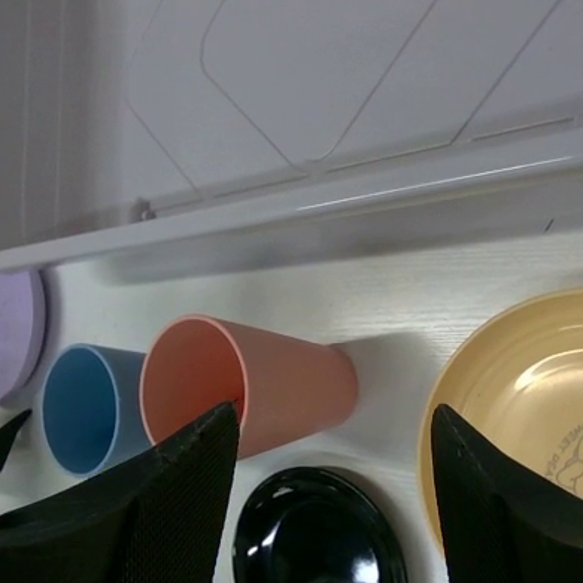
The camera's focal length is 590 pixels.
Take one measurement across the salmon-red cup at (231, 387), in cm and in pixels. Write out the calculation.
Real span ≈ 14.1 cm
Opposite edges: (142, 374), (354, 407)
Span in pixels = sqrt((354 - 142)^2 + (407 - 374)^2) = 215 px
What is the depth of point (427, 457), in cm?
36.5
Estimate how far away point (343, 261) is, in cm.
42.5
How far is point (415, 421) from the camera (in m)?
0.388
